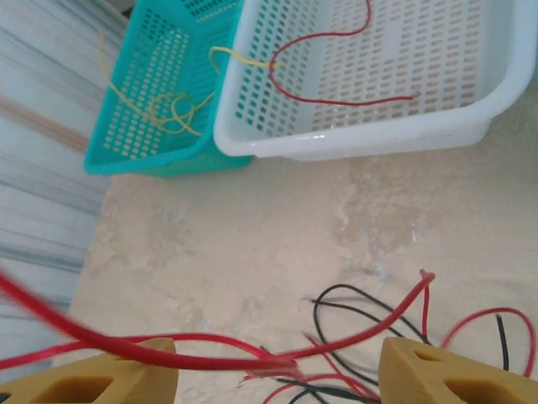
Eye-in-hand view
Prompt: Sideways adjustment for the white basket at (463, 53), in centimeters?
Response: right 17.3

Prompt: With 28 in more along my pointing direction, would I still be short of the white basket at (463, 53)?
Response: No.

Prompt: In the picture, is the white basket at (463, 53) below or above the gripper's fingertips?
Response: Above.

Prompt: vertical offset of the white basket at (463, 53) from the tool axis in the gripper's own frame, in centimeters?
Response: up 5.9

